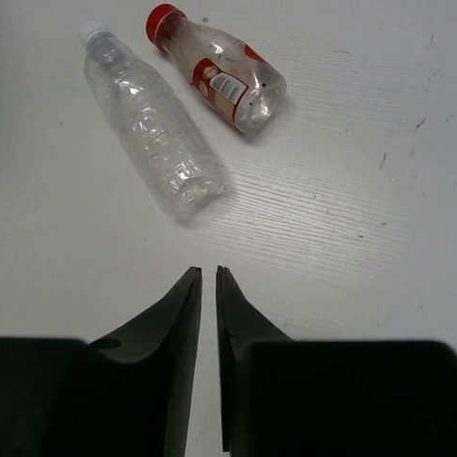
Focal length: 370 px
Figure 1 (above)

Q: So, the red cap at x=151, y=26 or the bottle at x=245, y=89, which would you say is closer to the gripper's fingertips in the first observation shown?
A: the bottle
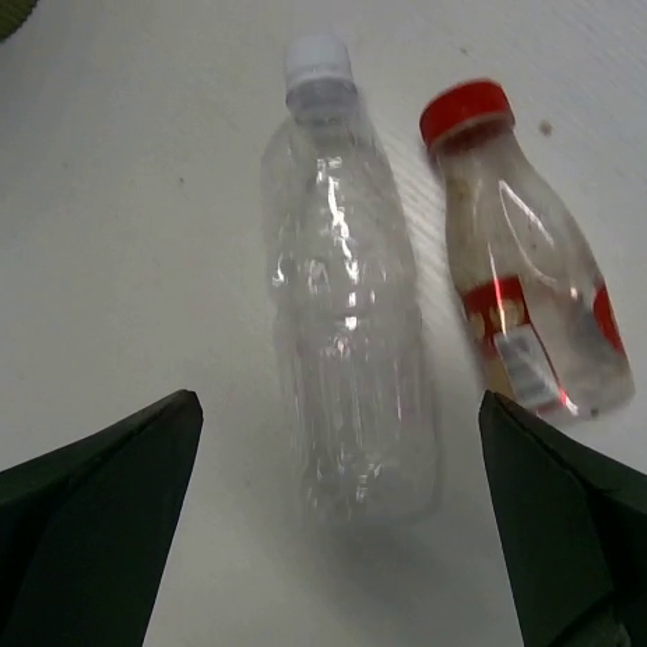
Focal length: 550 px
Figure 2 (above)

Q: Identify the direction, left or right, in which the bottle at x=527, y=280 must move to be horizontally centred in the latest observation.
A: left
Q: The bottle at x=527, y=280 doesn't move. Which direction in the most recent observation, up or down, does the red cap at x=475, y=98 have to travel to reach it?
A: down
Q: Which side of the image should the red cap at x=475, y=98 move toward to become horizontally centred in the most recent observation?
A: left
